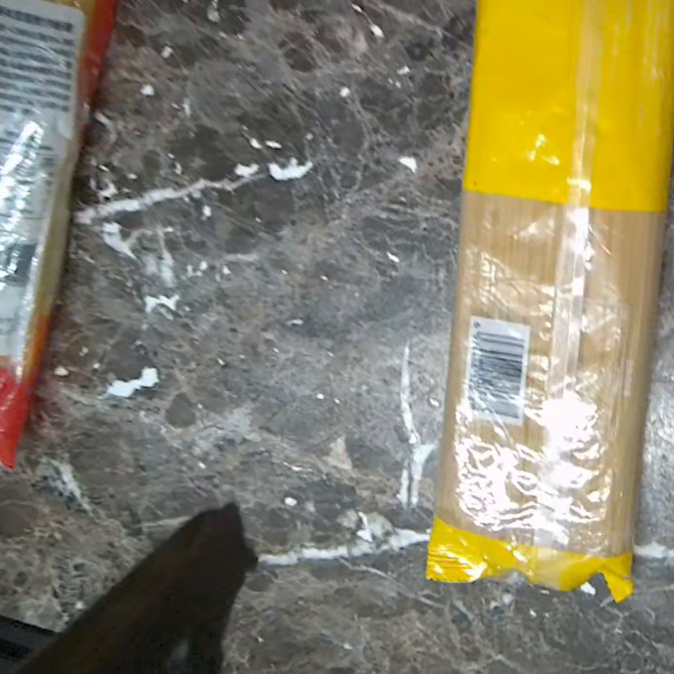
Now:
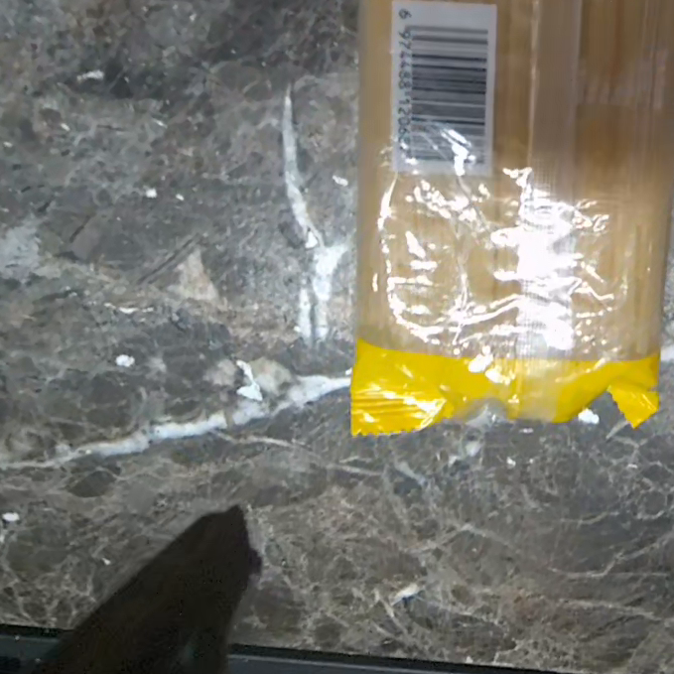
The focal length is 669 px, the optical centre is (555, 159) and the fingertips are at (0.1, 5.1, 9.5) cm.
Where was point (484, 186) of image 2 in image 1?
[517, 432]
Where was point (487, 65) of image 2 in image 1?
[523, 360]
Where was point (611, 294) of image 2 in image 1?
[595, 511]
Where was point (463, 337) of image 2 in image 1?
[499, 527]
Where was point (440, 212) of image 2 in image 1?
[490, 445]
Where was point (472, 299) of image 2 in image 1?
[507, 502]
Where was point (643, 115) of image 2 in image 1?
[617, 400]
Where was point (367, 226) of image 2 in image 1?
[448, 441]
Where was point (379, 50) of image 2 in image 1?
[461, 342]
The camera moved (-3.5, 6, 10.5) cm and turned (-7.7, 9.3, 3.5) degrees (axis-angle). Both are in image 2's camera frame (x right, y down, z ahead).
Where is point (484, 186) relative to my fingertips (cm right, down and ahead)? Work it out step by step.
Match in image 1: (517, 432)
Lens distortion: small, but non-square pixels can throw off triangulation
Depth by eye ≈ 16.2 cm
Right of the camera = (x - centre x) · depth / focal length = (484 - 555) · 16.2 / 669 = -1.7 cm
Down from the camera = (y - centre y) · depth / focal length = (186 - 159) · 16.2 / 669 = 0.7 cm
Offset = (right, down, depth) - fingertips = (-1.7, 0.7, 16.2) - (0.1, 5.1, 9.5) = (-1.8, -4.4, 6.7) cm
If I closed now, would that point be between the fingertips? no
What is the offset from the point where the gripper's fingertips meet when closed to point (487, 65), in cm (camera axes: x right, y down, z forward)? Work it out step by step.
Match in image 1: (523, 360)
Lens distortion: small, but non-square pixels can throw off triangulation
Depth by eye ≈ 15.6 cm
Right of the camera = (x - centre x) · depth / focal length = (487 - 555) · 15.6 / 669 = -1.6 cm
Down from the camera = (y - centre y) · depth / focal length = (65 - 159) · 15.6 / 669 = -2.2 cm
Offset = (right, down, depth) - fingertips = (-1.6, -2.2, 15.6) - (0.1, 5.1, 9.5) = (-1.7, -7.3, 6.1) cm
If I closed now, would that point be between the fingertips? no
